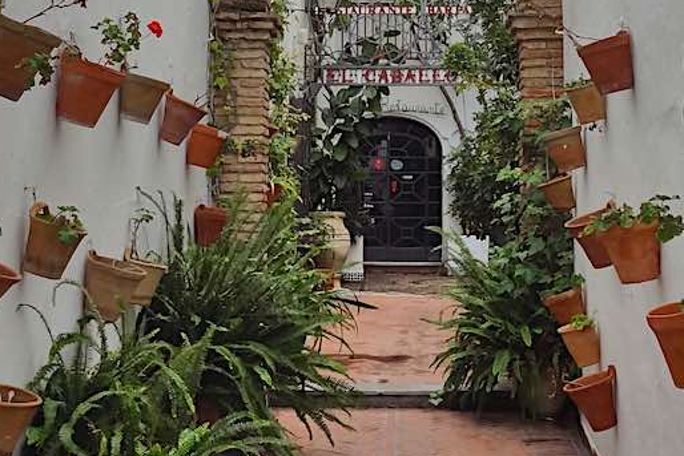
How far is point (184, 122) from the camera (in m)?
6.684
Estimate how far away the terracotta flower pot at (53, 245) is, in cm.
422.7
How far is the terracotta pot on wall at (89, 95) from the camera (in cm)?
462.1
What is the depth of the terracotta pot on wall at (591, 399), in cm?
575.4
